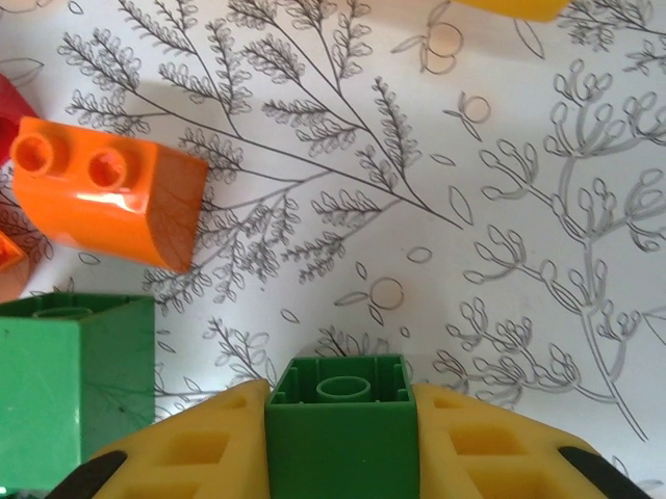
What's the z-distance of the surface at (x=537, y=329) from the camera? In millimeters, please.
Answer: 110 mm
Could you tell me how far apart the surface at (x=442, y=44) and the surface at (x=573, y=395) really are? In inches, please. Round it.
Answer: 4 in
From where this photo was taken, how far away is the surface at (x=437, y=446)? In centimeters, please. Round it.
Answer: 6 cm
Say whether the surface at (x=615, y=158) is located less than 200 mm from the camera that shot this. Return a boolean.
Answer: true
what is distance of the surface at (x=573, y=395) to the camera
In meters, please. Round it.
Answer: 0.11 m
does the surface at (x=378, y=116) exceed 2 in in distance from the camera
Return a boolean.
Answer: true
